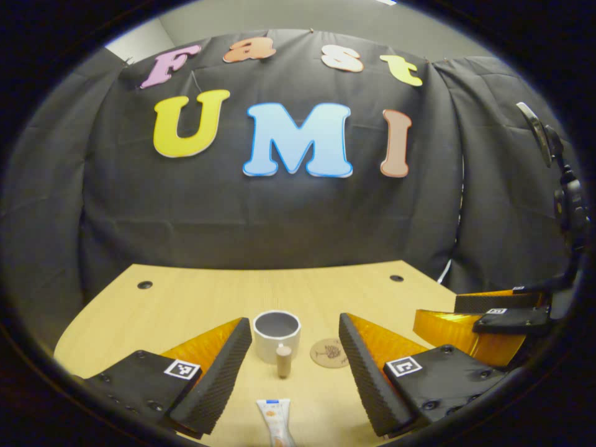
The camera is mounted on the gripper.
**Tell me the distance between point 288,256 and point 272,316. [meters] A rough figure will do.**
Roughly 0.39 meters.

**How far off is point 292,210 from whoever took this picture, in meters? A rough figure will do.**
Roughly 0.70 meters.

**Which is further into the scene, point 177,297 or point 253,361?**
Point 177,297.

**How much distance separates the camera from point 233,254, in meters? A rough figure will do.**
Roughly 0.71 meters.

**Is it the case that point 288,256 is closer to the camera than point 272,316? Write 1 for yes and 0 for no.**
0

**Give the depth of point 192,248 relative to the camera. [meters] A rough figure will do.**
Roughly 0.68 meters.

